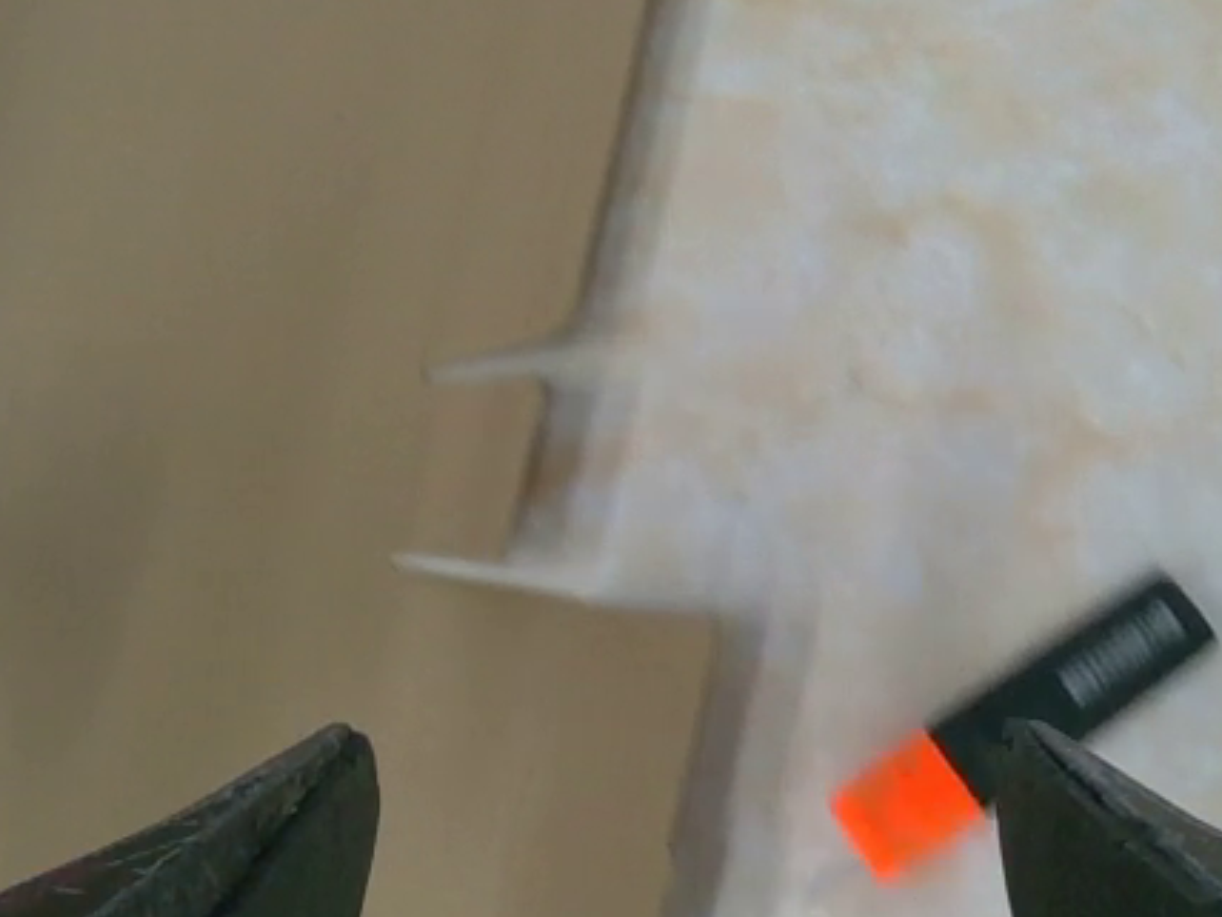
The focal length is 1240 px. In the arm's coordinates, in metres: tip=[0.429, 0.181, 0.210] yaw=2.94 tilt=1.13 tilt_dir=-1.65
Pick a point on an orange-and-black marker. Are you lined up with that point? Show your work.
Orange-and-black marker: at (906, 804)
Spot straight below the gripper: (864, 819)
Gap right in the picture ≈ 0.010 m
Gap up in the picture ≈ 0.004 m
Picture right, in the arm's axes = (cos(yaw), sin(yaw)) = (cos(2.94), sin(2.94)) = (-0.980, 0.200)
Picture up, in the arm's axes = (-sin(yaw), cos(yaw)) = (-0.200, -0.980)
Move = gap right × picture right + gap up × picture up = 0.010 × (-0.980, 0.200) + 0.004 × (-0.200, -0.980) = (-0.011, -0.002) m
Goal = tip + move = (0.429, 0.181) + (-0.011, -0.002) = (0.418, 0.179) m
Length of the move = √((-0.011)² + (-0.002)²) = 0.011 m
Lined up (within 0.02 m)? 0.011 < 0.02, so yes
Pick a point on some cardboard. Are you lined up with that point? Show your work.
Cardboard: at (167, 141)
Spot straight below the gripper: (864, 819)
Gap right in the picture ≈ -0.236 m
Gap up in the picture ≈ 0.232 m
Picture right, in the arm's axes = (cos(yaw), sin(yaw)) = (cos(2.94), sin(2.94)) = (-0.980, 0.200)
Picture up, in the arm's axes = (-sin(yaw), cos(yaw)) = (-0.200, -0.980)
Move = gap right × picture right + gap up × picture up = -0.236 × (-0.980, 0.200) + 0.232 × (-0.200, -0.980) = (0.185, -0.275) m
Goal = tip + move = (0.429, 0.181) + (0.185, -0.275) = (0.614, -0.094) m
Length of the move = √(0.185² + (-0.275)²) = 0.331 m
Lined up (within 0.02 m)? 0.331 ≥ 0.02, so no
